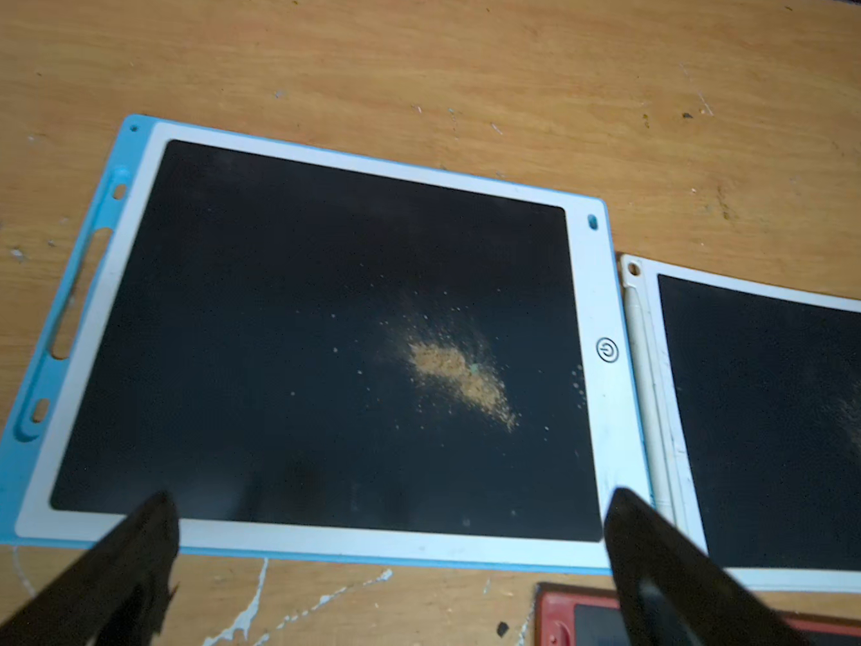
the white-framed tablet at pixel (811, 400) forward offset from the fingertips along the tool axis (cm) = 12.4
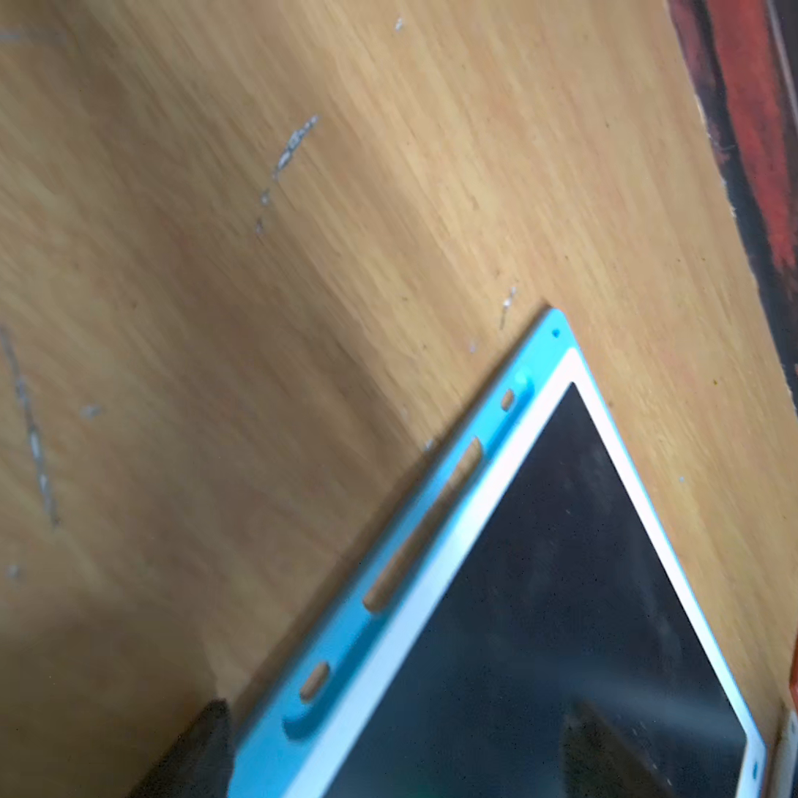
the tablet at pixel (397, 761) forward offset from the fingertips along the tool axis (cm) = 1.8
